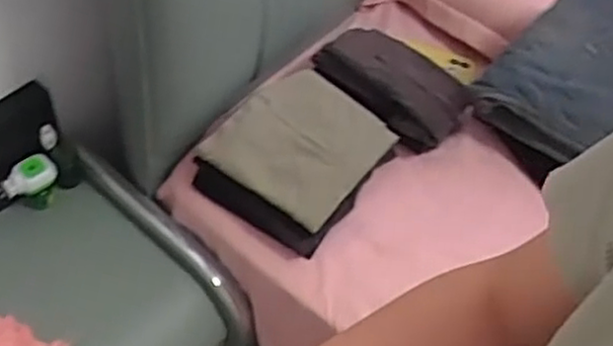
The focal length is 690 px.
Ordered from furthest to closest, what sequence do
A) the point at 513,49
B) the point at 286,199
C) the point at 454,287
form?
1. the point at 513,49
2. the point at 286,199
3. the point at 454,287

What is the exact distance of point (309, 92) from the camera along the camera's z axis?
1.04m

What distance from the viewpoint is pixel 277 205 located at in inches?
36.85

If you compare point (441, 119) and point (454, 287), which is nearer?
point (454, 287)

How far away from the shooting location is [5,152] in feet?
3.29

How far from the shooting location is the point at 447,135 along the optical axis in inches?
42.09

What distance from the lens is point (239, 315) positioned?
3.431 feet

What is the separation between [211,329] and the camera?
1040 mm

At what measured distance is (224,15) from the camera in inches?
41.60

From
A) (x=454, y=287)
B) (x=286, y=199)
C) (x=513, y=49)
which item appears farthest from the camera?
(x=513, y=49)

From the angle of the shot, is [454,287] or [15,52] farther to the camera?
[15,52]

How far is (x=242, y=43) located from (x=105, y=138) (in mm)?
277

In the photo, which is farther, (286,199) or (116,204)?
(116,204)

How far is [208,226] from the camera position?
1.01 meters

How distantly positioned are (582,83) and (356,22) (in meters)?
0.41

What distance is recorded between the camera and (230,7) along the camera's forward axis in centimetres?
105.3

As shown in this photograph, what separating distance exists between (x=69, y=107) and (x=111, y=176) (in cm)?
12.8

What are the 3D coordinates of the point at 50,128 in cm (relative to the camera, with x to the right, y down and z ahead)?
(-39.9, -7.0, 102.6)

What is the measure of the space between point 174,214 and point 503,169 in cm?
50.0

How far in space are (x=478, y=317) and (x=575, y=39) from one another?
71.9cm

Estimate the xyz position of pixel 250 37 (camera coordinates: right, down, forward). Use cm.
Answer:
(-9.5, -22.4, 112.2)

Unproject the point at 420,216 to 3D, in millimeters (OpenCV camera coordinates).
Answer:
(157, 60, 1029)

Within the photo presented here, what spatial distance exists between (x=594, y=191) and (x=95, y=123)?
90.0cm
